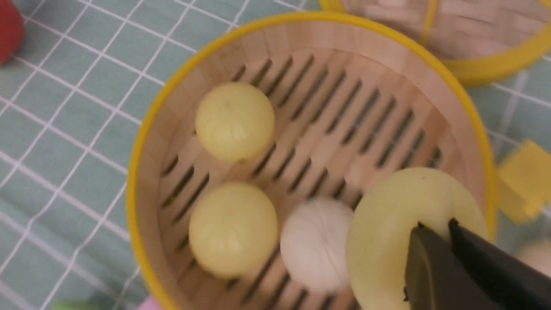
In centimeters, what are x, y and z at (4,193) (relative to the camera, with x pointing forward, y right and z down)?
(39.6, -28.2, 3.1)

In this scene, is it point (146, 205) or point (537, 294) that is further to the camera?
point (146, 205)

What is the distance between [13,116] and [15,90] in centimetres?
3.7

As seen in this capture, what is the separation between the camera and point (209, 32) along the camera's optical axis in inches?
16.20

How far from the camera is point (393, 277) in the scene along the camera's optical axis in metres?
0.11

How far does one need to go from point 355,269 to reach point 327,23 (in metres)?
0.23

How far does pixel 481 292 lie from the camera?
77mm

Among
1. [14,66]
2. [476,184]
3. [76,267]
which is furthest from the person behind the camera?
[14,66]

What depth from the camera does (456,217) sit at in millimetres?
108

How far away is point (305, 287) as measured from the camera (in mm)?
254

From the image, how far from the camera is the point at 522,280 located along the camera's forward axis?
7.8 cm

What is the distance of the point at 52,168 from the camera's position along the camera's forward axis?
39.3 centimetres

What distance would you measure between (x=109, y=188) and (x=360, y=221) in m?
0.31

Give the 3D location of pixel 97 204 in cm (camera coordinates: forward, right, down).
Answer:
(36.6, -17.3, 3.9)

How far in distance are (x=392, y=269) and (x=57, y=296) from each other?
33.3 cm

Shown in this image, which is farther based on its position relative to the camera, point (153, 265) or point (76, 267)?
point (76, 267)

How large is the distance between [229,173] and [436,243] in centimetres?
22.3

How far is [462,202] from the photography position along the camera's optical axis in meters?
0.11

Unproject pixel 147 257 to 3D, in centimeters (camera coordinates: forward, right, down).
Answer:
(26.0, -9.0, 6.3)

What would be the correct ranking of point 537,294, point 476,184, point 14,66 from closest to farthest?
point 537,294 → point 476,184 → point 14,66

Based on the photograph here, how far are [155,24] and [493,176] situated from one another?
1.213 feet

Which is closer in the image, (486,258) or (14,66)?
(486,258)

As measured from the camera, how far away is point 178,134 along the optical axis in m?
0.31
